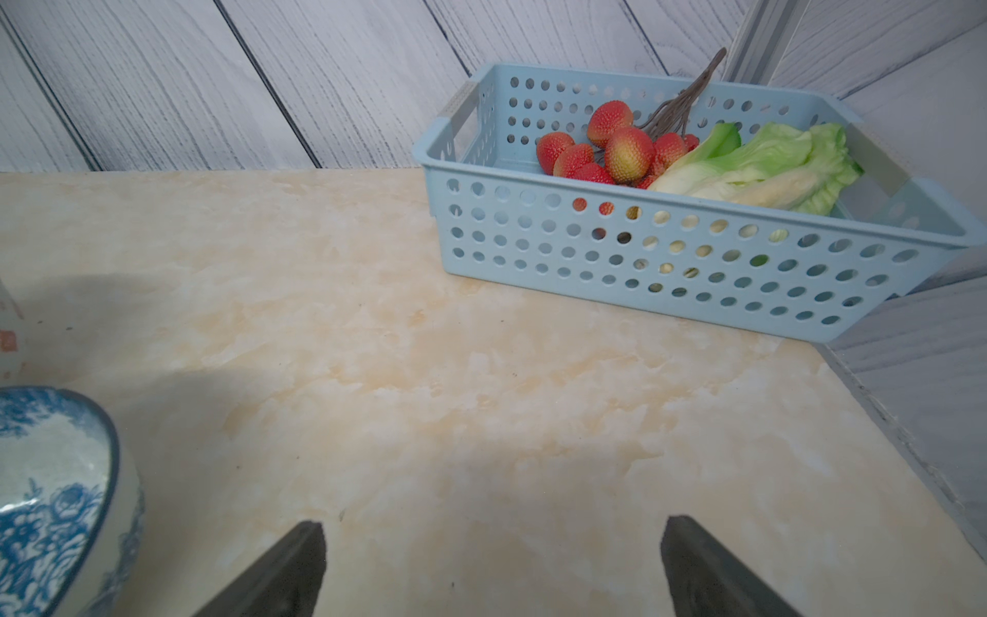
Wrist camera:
how much do we shift the wrist sideways to center the fingers on the light blue basket seen at (x=694, y=256)
Report lengths in millimeters.
Right 114 millimetres
What's the approach-axis offset to the light blue basket seen at (x=694, y=256) from the fingertips (millimeters)?
128 millimetres
